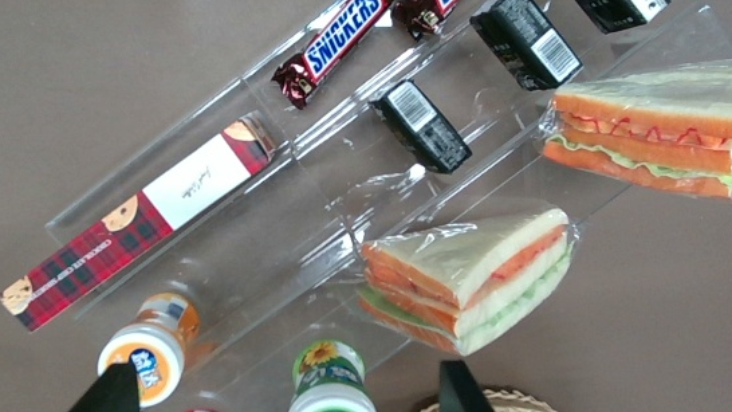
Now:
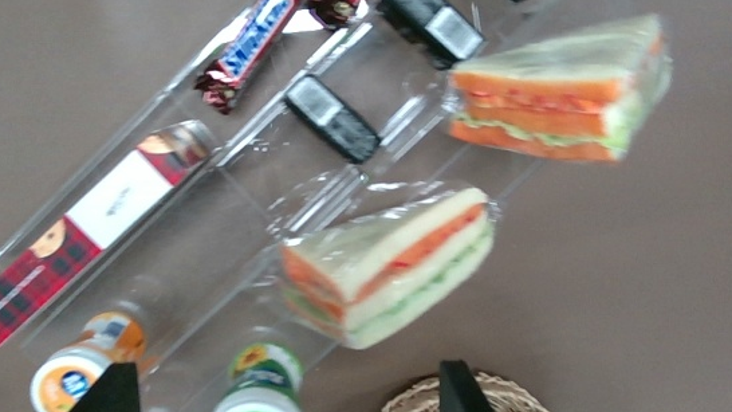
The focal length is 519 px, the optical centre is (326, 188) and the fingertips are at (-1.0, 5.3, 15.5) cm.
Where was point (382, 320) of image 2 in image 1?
[483, 329]
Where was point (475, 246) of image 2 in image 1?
[557, 266]
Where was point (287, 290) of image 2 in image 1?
[372, 290]
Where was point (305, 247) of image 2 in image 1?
[400, 250]
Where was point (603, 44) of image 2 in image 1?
[725, 84]
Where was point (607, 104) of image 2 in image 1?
[731, 143]
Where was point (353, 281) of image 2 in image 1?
[465, 288]
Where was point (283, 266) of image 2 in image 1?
[367, 266]
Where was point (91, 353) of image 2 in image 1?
[160, 332]
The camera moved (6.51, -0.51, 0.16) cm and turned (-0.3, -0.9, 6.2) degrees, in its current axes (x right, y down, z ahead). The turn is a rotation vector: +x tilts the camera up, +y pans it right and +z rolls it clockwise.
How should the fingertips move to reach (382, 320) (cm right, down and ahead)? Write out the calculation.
Same point in image 1: (483, 329)
Lens distortion: small
With the camera's turn undone = (483, 329) rotated by (0.3, 0.9, -6.2) degrees = (506, 309)
Shift in x = 506 - 382 = 124 px
Pixels from centre = 506 - 326 = 180 px
Depth = (focal length * move right - pixels from centre * move ahead) / shift = (519 * 6.51 - 180 * 0.16) / 124 = (3378.69 - 28.8) / 124 = 3349.89 / 124 = 27.0 cm
Right of the camera = (x - centre x) * depth / focal length = (382 - 326) * 27.0 / 519 = 2.9 cm
Down from the camera = (y - centre y) * depth / focal length = (320 - 188) * 27.0 / 519 = 6.9 cm
From the fingertips = (right, down, depth) - fingertips = (2.9, 6.9, 27.0) - (-1.0, 5.3, 15.5) = (3.9, 1.6, 11.5) cm
If I closed now, would that point be between the fingertips? no
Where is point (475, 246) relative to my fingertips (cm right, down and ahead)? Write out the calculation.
Same point in image 1: (557, 266)
Lens distortion: small
With the camera's turn undone = (557, 266) rotated by (0.3, 0.9, -6.2) degrees = (574, 238)
Shift in x = 574 - 475 = 99 px
Pixels from centre = 574 - 326 = 248 px
Depth = (focal length * move right - pixels from centre * move ahead) / shift = (519 * 6.51 - 248 * 0.16) / 99 = (3378.69 - 39.68) / 99 = 3339.01 / 99 = 33.7 cm
Right of the camera = (x - centre x) * depth / focal length = (475 - 326) * 33.7 / 519 = 9.7 cm
Down from the camera = (y - centre y) * depth / focal length = (246 - 188) * 33.7 / 519 = 3.8 cm
From the fingertips = (right, down, depth) - fingertips = (9.7, 3.8, 33.7) - (-1.0, 5.3, 15.5) = (10.7, -1.5, 18.2) cm
If I closed now, would that point be between the fingertips? no
